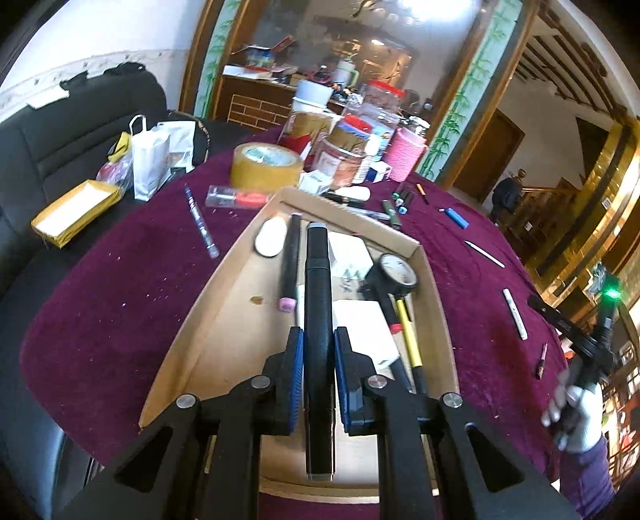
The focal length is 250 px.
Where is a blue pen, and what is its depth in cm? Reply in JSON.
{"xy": [200, 224], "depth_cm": 24.6}
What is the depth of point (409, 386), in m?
0.183
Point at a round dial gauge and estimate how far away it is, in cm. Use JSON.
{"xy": [396, 270], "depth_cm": 29.6}
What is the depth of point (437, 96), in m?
1.011
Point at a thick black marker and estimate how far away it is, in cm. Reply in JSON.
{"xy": [318, 288], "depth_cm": 13.2}
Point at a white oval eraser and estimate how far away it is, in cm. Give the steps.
Location: (271, 236)
Endpoints: (258, 233), (285, 239)
Span in the image = √((285 − 258)² + (239 − 233)²) = 28 px
Actual span ≈ 2.9 cm
Distance = focal length × actual span ÷ span in the image = 250 × 2.9 ÷ 28 = 25.9 cm
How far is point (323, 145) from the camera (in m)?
0.370
